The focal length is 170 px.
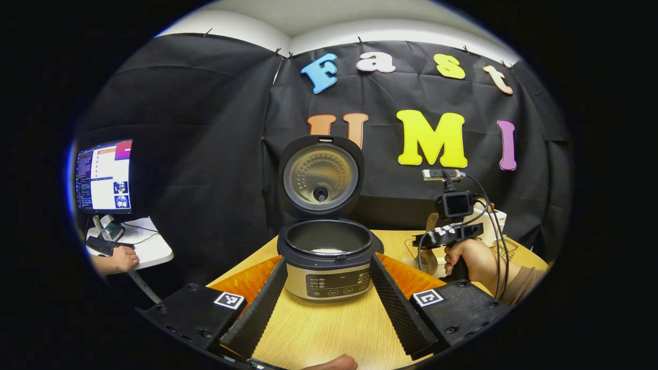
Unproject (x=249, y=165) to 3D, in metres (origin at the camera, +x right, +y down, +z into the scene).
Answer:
(-0.439, -0.123, 0.844)

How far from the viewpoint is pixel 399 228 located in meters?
0.735

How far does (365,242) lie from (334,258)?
10.6cm

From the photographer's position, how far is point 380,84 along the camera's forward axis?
695 mm

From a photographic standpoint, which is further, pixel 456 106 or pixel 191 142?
pixel 191 142

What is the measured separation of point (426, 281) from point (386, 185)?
0.666 m

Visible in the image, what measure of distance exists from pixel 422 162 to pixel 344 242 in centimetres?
53.0

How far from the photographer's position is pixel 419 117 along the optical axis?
62.7cm

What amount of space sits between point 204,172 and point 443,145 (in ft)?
3.736

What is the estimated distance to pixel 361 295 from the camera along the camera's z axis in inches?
11.64

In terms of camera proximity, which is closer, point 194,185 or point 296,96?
point 194,185

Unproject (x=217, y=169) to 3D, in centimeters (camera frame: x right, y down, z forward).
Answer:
(-57.0, -9.5, 72.3)

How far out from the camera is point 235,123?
0.768 metres

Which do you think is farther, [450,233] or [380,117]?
[380,117]

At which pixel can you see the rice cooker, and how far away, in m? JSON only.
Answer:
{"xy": [326, 270], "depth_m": 0.230}

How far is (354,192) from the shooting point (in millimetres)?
450

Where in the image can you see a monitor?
[104, 175]

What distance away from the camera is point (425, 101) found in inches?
23.82

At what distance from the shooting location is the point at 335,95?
0.807 meters
